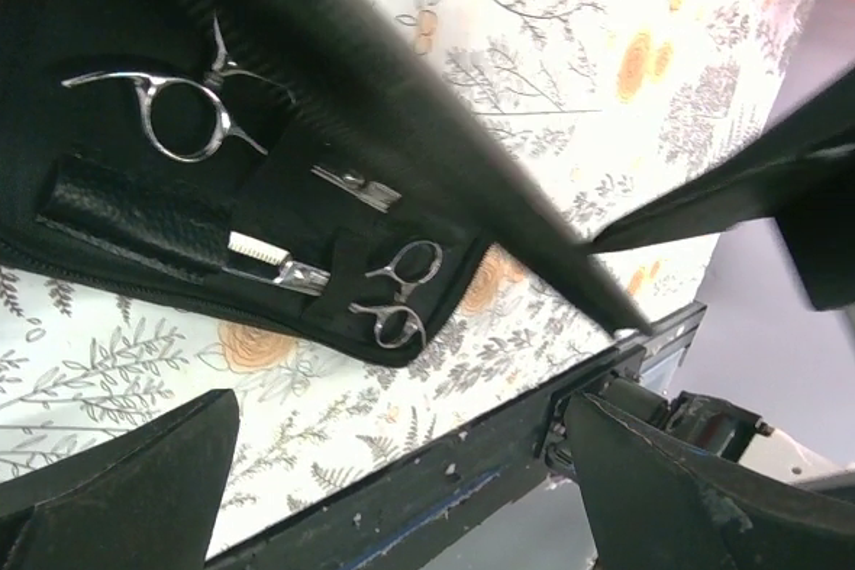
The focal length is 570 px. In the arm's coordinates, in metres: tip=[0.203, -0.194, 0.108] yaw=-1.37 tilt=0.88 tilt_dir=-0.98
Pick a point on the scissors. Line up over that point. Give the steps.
Scissors: pixel (149, 84)
Where the gripper would land: (232, 304)
Offset right in the picture ~ -0.011 m
Offset up in the picture ~ 0.071 m
Picture right, in the arm's axes = (cos(yaw), sin(yaw)) = (cos(-1.37), sin(-1.37)) = (0.199, -0.980)
Picture up, in the arm's axes = (-sin(yaw), cos(yaw)) = (0.980, 0.199)
Move = offset right * picture right + offset up * picture up = -0.011 * (0.199, -0.980) + 0.071 * (0.980, 0.199) = (0.067, 0.025) m
Goal = tip + move = (0.203, -0.194) + (0.067, 0.025) = (0.270, -0.169) m
Distance to move = sqrt(0.067**2 + 0.025**2) = 0.072 m
Lined up before moving (within 0.02 m)? 0.072 >= 0.02, so no
